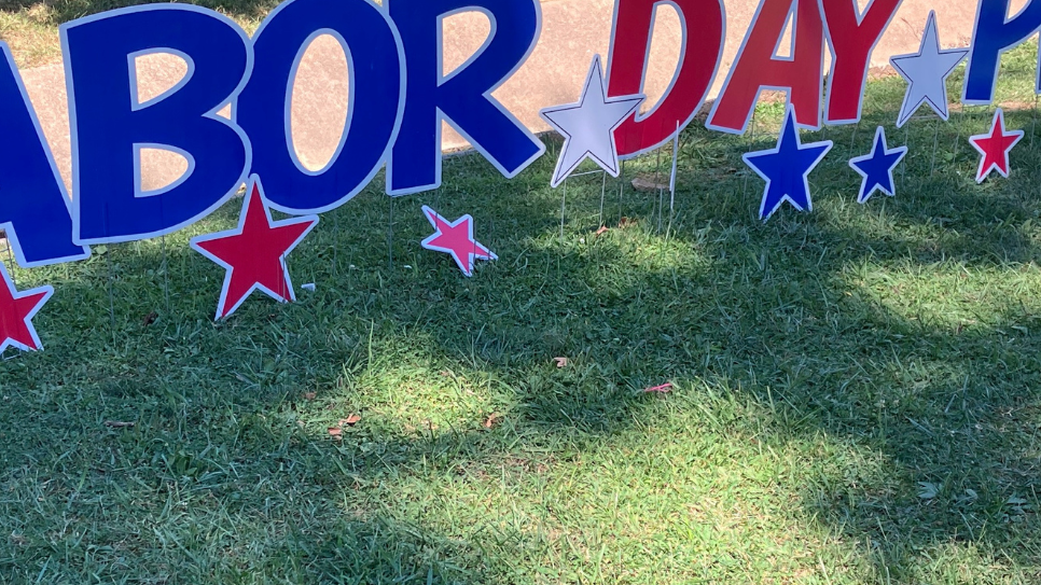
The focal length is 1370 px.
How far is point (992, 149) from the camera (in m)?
5.10
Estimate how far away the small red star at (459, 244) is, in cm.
421.9
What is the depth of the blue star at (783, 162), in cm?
468.0
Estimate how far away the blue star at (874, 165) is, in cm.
488.3
